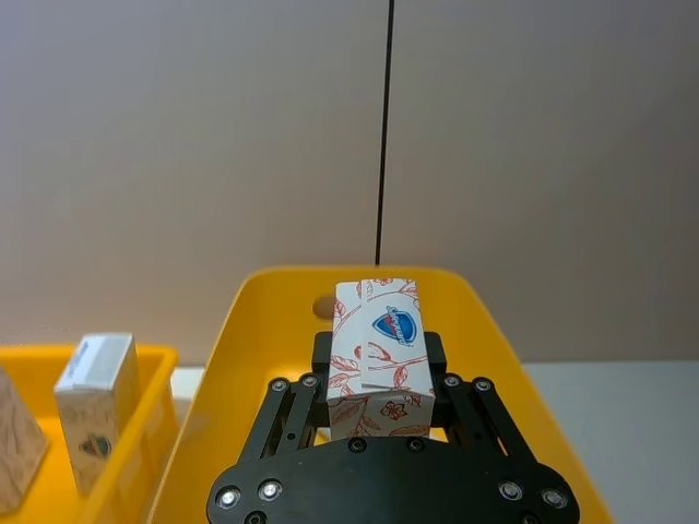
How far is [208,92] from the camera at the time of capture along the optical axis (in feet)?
1.117

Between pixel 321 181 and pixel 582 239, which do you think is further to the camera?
pixel 582 239

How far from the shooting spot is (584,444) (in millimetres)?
372

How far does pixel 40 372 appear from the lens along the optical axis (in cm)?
35.5

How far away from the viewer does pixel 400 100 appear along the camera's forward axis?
0.351 m

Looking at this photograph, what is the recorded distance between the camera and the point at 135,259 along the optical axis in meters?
0.398

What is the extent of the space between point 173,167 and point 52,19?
129 mm

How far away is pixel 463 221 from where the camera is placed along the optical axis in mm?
399

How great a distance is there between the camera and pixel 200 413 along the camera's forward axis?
0.249 m

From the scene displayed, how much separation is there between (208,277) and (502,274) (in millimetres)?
287

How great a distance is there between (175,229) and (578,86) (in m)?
0.367

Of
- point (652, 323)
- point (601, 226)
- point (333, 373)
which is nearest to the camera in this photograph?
point (333, 373)

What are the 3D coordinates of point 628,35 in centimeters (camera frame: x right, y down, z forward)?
(21.9, -17.9, 33.5)

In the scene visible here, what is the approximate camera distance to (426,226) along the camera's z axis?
0.400 m

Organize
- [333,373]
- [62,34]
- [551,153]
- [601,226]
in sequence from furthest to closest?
[601,226] > [551,153] > [62,34] > [333,373]

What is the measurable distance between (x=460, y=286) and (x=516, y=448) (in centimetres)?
27.3

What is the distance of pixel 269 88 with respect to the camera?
34.2 centimetres

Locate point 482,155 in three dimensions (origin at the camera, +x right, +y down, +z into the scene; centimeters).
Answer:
(11.4, -9.3, 37.3)

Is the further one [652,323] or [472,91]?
[652,323]

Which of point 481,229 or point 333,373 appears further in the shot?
point 481,229

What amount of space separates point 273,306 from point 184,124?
178mm

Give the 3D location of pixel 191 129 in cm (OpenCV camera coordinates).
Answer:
(-13.1, -10.9, 35.1)

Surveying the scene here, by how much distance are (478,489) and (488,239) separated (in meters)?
0.325
